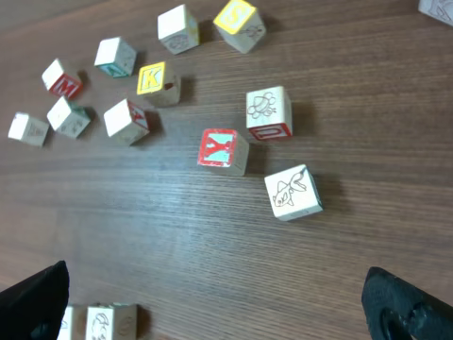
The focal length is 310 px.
Operator: Operator question: is the pale wooden cube at (268,102) to the gripper's left in this view?
A. No B. Yes
Robot: A
Operator: Operator question: is the plain-faced cube at (117,55) to the gripper's left in this view?
A. No B. Yes
Robot: B
Operator: Is the gripper going to be short of the plain-faced cube at (117,55) even after moving 20 cm in the direction it points?
A. No B. Yes
Robot: B
Operator: In this picture, how far from the camera is the pale wooden cube at (268,102)?
A. 23.1 cm B. 12.7 cm
Robot: A
